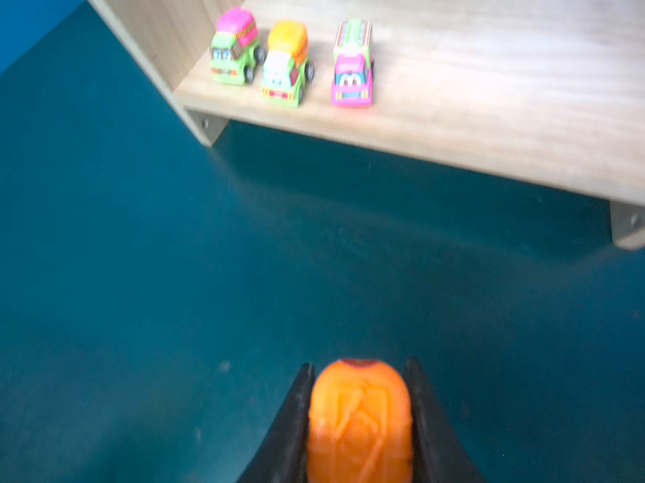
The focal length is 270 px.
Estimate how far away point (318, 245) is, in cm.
23.3
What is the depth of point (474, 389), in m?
0.179
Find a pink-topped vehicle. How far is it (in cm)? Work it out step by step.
Position in the image: (350, 91)
Endpoints: (335, 62), (373, 63)
Apparent size = sqrt((373 - 335)^2 + (63 - 62)^2) = 38 px
True size: about 2.7 cm
Depth = focal length * true size / apparent size = 270 * 2.7 / 38 = 19.2 cm
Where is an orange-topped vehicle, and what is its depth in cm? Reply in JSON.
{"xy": [286, 59], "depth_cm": 19.2}
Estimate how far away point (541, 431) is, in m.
0.167
